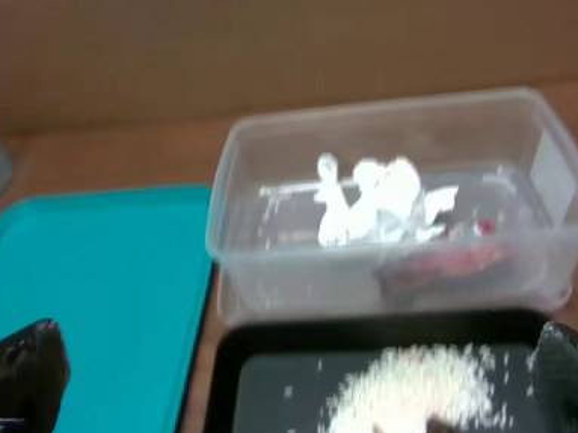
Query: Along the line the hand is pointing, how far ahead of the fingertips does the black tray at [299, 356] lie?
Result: 247mm
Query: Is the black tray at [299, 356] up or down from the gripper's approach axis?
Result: down
